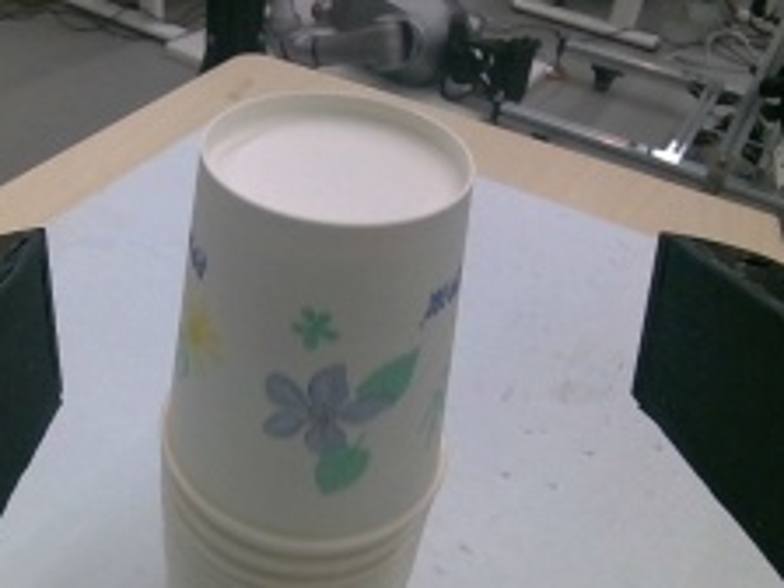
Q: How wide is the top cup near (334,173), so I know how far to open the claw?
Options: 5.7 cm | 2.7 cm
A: 5.7 cm
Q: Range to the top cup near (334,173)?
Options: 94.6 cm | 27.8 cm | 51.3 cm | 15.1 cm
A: 15.1 cm
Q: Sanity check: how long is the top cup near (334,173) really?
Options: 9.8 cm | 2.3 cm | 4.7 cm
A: 9.8 cm
